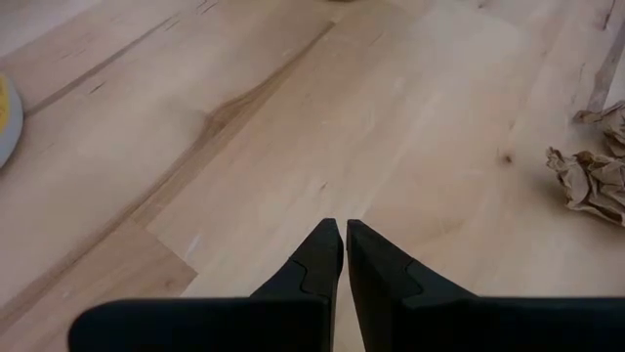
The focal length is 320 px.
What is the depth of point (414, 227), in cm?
15.6
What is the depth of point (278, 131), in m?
0.17
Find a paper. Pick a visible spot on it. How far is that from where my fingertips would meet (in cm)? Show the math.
Where the fingertips would meet: pixel (344, 235), depth ≈ 11.0 cm
Paper: pixel (591, 172), depth ≈ 15.7 cm
Ahead = object depth - fingertip depth = 15.7 - 11.0 = 4.7 cm
Right of the fingertips ≈ 12.9 cm
Down from the fingertips ≈ -2.3 cm
Total distance = √(ahead² + right² + down²) = √(4.7² + 12.9² + (-2.3)²) = 13.9 cm
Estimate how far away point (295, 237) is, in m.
0.15
